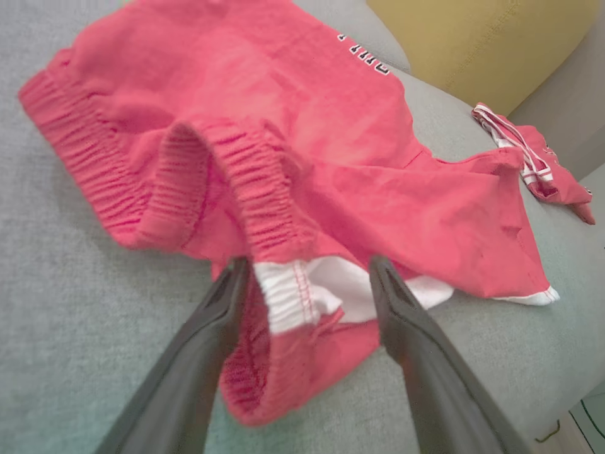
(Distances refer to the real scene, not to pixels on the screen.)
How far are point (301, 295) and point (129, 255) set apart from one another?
0.07 m

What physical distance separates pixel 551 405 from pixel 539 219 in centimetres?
21.1

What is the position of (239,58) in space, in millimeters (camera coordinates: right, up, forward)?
(-37, 100, 185)

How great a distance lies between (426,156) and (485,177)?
5.0cm

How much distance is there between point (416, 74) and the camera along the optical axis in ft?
2.52

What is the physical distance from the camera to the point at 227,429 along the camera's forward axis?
4.13 inches

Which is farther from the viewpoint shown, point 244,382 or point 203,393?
point 244,382

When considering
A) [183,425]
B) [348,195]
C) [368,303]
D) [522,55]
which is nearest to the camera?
[183,425]

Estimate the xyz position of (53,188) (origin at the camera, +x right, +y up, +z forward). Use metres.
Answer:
(-0.096, 0.015, 0.118)

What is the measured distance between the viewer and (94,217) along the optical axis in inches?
4.71

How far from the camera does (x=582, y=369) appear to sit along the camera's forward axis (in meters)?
0.25

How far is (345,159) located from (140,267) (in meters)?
0.12

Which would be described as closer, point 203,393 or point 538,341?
point 203,393

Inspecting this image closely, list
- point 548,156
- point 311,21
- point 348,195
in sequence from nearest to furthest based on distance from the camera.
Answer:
1. point 348,195
2. point 311,21
3. point 548,156

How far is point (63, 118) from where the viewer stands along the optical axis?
10.2 centimetres

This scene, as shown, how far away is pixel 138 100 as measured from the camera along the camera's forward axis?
0.12m

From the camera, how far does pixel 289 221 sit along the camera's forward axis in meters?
0.10

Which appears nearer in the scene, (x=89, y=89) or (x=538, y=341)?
(x=89, y=89)

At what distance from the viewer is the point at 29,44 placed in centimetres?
15.2

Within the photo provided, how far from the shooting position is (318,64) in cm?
21.1

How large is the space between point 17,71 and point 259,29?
0.441 ft

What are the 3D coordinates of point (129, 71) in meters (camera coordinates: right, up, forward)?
(-0.072, 0.065, 0.130)

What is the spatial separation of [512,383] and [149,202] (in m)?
0.24
